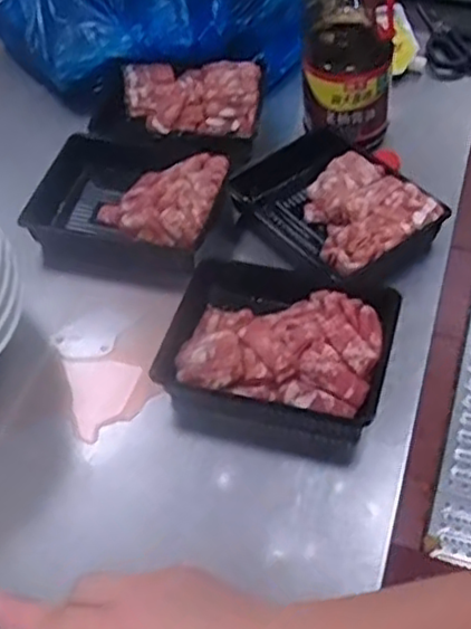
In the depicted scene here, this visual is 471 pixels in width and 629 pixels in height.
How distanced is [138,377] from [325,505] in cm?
22.9

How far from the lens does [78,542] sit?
0.66 metres

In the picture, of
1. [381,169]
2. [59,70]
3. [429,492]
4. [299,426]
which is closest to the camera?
[299,426]

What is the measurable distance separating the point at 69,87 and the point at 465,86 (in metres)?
0.55

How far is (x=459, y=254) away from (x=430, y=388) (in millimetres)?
422

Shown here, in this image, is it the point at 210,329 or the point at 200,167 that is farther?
the point at 200,167

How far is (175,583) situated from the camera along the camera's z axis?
0.40m

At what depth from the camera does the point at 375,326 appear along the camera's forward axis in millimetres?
741

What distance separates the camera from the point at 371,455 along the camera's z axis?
0.70 meters

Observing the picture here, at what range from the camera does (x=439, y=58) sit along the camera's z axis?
106.6 cm

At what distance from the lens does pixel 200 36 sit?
99.2 centimetres

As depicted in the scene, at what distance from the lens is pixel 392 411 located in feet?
2.39

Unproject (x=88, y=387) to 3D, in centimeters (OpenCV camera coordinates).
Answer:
(-15.0, 7.5, 76.9)

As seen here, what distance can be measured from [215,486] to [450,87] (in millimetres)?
665

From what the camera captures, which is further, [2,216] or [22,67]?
[22,67]

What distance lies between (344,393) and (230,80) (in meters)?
0.49

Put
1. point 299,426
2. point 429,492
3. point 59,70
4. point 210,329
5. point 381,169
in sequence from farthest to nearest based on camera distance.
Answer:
point 429,492, point 59,70, point 381,169, point 210,329, point 299,426

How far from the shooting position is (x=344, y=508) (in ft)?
2.17

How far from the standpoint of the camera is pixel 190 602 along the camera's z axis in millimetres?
379

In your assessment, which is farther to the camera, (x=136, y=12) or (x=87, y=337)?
(x=136, y=12)

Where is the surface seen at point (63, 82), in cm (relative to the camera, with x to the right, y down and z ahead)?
(-23.1, -31.1, 102.0)

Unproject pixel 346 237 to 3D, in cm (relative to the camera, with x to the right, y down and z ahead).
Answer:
(12.4, -8.5, 82.5)

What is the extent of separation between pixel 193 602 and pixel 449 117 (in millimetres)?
843
